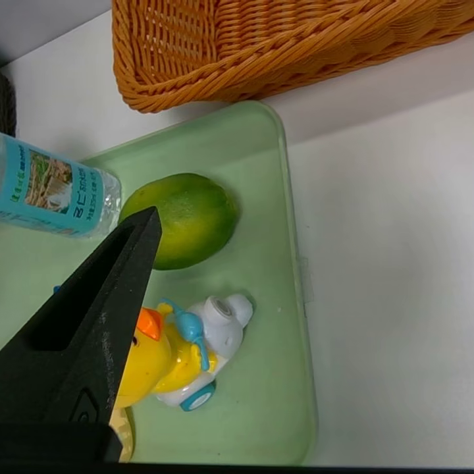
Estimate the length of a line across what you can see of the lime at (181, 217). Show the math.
True span ≈ 6.2 cm
Edges: (156, 181), (209, 256)
Span in pixels = √((209 - 156)² + (256 - 181)²) = 92 px
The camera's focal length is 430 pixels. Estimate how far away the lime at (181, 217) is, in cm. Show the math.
Depth = focal length · true span / span in pixels = 430 · 6.2 / 92 = 29.0 cm
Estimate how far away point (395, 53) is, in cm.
29.4
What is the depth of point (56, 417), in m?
0.07
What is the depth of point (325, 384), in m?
0.28
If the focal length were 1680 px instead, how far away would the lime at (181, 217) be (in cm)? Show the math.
Depth = focal length · true span / span in pixels = 1680 · 6.2 / 92 = 113.2 cm
